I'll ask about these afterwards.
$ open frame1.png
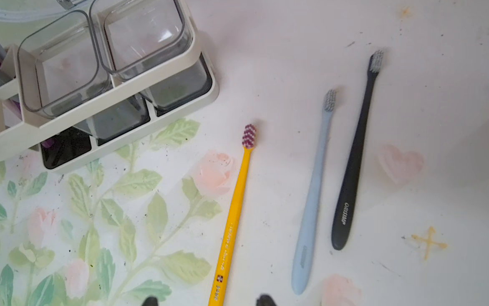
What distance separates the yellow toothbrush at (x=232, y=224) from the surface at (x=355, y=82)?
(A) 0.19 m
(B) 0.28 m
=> A
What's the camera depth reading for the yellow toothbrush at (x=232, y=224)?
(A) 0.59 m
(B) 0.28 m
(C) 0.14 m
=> B
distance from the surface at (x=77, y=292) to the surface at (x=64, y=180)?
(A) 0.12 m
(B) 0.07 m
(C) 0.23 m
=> A
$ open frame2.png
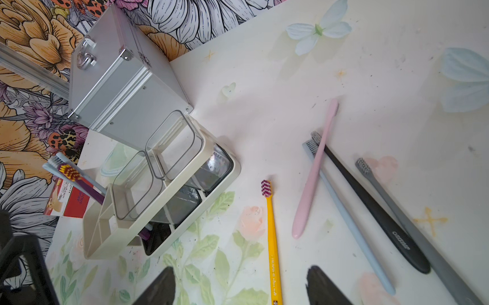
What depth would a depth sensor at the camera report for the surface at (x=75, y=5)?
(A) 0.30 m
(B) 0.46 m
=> B
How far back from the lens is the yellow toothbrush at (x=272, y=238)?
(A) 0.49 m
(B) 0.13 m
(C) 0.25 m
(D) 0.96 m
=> C
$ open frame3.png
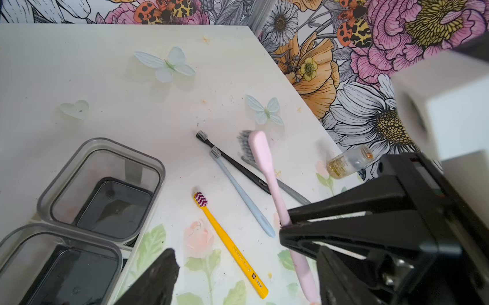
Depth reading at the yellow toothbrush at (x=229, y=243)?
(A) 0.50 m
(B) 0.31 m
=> B
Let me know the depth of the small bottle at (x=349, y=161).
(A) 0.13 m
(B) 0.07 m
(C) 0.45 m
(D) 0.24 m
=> C
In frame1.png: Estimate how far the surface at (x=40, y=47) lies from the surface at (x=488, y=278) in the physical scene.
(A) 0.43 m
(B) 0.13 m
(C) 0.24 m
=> A
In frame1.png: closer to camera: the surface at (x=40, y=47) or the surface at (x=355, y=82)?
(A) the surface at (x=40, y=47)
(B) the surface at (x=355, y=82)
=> A
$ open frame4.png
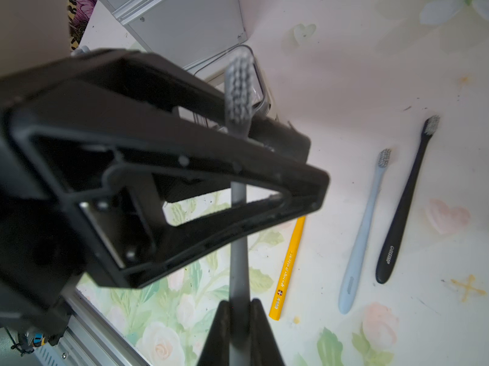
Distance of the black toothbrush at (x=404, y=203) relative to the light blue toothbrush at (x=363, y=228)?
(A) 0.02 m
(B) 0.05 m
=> B
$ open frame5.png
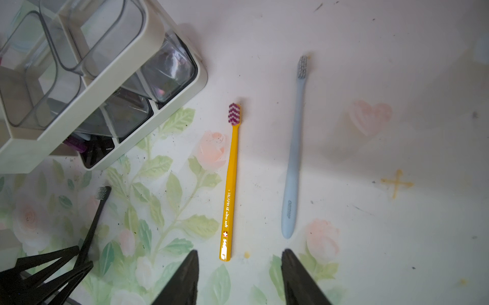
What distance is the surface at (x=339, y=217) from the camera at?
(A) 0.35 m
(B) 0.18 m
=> B
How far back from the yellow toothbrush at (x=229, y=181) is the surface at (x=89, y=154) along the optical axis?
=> 0.05 m
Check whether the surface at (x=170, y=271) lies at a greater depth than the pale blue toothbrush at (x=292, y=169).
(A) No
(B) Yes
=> B
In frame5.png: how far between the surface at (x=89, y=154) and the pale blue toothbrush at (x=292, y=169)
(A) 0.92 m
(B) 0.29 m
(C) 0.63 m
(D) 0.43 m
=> B
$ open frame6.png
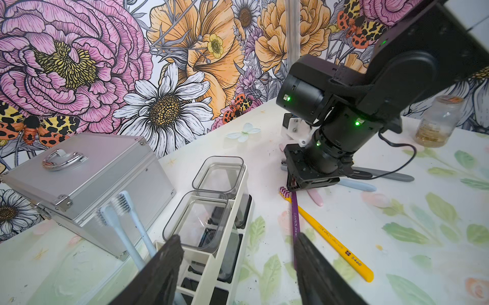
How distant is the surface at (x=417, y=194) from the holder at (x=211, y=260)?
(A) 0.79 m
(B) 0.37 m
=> B
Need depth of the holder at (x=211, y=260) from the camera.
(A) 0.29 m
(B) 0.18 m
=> B
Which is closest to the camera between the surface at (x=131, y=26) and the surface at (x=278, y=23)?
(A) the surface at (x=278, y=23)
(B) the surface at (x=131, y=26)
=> B
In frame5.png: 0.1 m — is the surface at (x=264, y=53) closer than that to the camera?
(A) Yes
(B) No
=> B
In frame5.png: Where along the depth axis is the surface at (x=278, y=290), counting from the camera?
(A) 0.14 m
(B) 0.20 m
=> B
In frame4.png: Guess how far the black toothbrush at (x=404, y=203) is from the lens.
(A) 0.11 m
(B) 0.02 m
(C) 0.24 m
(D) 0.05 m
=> C
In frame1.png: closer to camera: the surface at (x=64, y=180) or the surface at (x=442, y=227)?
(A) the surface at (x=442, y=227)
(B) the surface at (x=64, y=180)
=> A
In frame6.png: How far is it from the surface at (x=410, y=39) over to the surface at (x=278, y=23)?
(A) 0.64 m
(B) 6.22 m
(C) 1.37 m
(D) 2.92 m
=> A
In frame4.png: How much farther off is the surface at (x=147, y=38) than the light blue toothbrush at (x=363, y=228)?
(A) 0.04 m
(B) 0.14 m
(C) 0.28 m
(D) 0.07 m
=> D
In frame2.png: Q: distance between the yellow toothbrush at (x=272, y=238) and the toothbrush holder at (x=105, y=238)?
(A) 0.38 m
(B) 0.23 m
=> B
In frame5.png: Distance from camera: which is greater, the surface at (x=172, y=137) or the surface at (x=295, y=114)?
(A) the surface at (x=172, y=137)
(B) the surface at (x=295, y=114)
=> A
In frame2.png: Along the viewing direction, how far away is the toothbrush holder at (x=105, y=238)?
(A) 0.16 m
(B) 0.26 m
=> B
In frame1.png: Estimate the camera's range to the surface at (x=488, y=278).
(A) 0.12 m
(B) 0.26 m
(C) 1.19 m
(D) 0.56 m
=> B
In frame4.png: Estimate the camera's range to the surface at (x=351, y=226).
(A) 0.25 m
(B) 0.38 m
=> A
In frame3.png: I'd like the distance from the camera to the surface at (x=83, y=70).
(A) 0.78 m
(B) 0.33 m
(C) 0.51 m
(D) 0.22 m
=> B
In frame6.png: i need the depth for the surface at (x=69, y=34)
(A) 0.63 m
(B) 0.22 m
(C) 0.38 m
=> C
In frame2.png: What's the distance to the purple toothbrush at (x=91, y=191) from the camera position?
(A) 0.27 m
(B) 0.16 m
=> A
